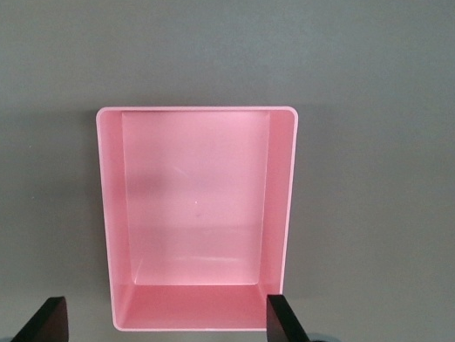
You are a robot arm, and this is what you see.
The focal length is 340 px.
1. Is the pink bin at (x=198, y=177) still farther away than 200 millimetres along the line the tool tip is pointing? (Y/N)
Y
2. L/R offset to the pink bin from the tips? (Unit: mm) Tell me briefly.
28 millimetres right or so.
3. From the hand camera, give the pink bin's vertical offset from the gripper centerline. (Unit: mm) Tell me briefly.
Moving 19 millimetres up aligns it.
